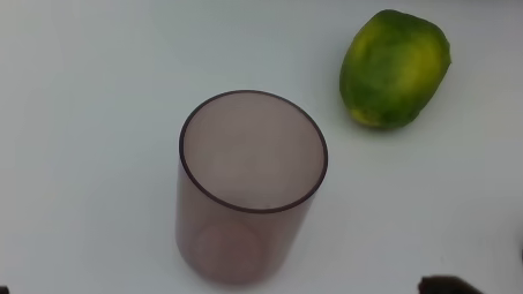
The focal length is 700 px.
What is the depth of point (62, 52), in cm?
48.4
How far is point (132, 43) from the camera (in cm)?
49.5
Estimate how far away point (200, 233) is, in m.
0.35
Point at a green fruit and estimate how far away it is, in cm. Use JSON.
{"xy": [398, 58], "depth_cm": 42.9}
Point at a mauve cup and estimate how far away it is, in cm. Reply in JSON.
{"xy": [252, 150], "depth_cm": 37.0}
